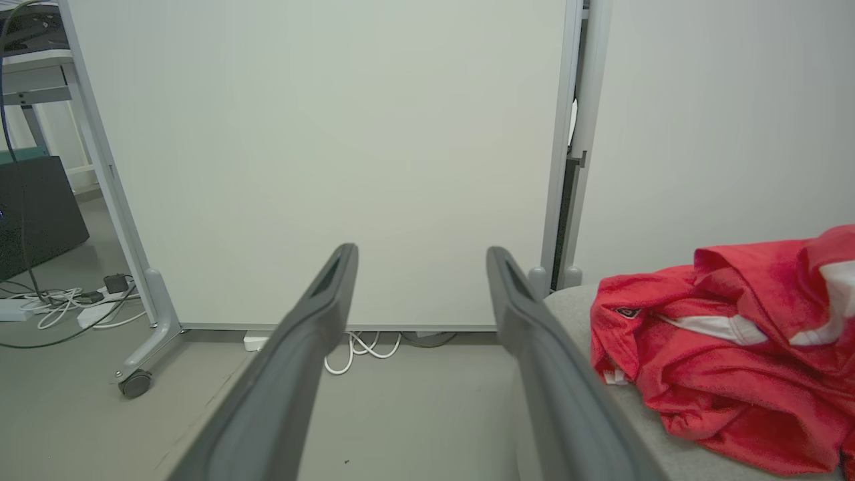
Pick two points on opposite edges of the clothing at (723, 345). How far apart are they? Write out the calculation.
Real size ≈ 15.5 cm
Edges: (723, 246), (723, 453)
Size in the image = 453 - 246 = 207 px
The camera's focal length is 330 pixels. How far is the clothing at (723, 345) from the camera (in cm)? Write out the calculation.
Depth = focal length × real size / size in the image = 330 × 15.5 / 207 = 24.7 cm
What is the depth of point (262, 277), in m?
0.803
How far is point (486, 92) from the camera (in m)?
0.616
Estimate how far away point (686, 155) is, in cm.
63.0
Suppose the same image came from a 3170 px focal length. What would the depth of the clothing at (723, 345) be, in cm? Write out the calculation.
Depth = focal length × real size / size in the image = 3170 × 15.5 / 207 = 237.4 cm
